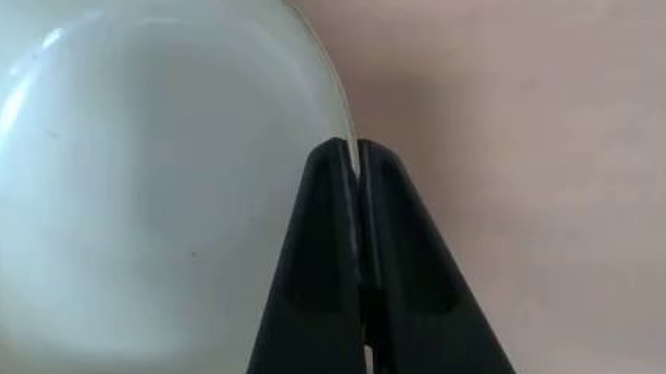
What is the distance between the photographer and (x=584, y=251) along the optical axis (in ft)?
0.515

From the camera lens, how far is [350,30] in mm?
176

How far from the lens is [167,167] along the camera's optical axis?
165mm

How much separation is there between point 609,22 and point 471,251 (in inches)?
3.39

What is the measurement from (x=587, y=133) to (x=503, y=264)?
0.049 m

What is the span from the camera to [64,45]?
6.33 inches

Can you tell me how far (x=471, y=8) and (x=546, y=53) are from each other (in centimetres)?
2.9

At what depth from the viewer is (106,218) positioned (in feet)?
0.551

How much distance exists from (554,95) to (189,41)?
116 mm

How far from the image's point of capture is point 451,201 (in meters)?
0.164

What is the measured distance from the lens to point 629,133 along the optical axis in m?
0.160

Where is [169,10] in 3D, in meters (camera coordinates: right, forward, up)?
(-0.050, 0.154, 0.054)

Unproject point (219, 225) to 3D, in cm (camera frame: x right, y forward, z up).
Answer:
(-3.6, 16.2, -1.2)

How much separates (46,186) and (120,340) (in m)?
0.057

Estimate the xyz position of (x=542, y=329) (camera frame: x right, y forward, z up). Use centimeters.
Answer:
(6.2, 15.6, -4.2)

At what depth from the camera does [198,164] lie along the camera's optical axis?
0.163m

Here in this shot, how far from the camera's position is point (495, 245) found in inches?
6.31

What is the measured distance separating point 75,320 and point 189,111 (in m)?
0.077
